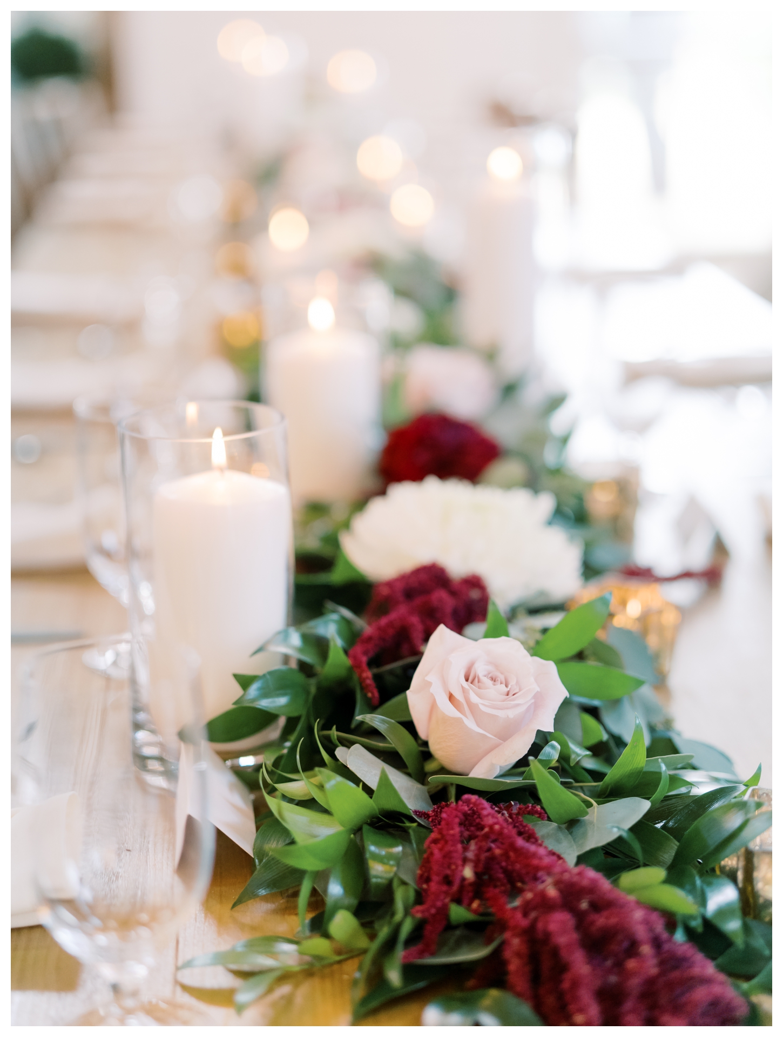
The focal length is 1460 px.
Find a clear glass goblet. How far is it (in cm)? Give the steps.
Location: (117, 818)
Opposite edges: (99, 641), (139, 1024)
Apparent size = √((139 - 99)² + (1024 - 641)²) = 385 px
Actual size ≈ 17.2 cm
Depth = focal length × actual size / apparent size = 1460 × 17.2 / 385 = 65.2 cm
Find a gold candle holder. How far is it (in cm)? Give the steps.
Location: (754, 868)
Opposite edges: (751, 917), (758, 788)
Apparent size = √((758 - 751)² + (917 - 788)²) = 129 px
Actual size ≈ 6.0 cm
Depth = focal length × actual size / apparent size = 1460 × 6.0 / 129 = 67.9 cm
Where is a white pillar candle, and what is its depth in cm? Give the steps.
Location: (221, 570)
Opposite edges: (219, 429), (223, 709)
Apparent size = √((223 - 219)² + (709 - 429)²) = 280 px
Actual size ≈ 15.6 cm
Depth = focal length × actual size / apparent size = 1460 × 15.6 / 280 = 81.3 cm
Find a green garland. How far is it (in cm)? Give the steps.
Location: (392, 777)
Opposite edges: (263, 814), (769, 814)
Apparent size = 769 - 263 = 506 px
Actual size ≈ 24.3 cm
Depth = focal length × actual size / apparent size = 1460 × 24.3 / 506 = 70.1 cm
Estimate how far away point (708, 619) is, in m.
1.064
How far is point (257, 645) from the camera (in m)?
0.825
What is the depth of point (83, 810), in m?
0.677
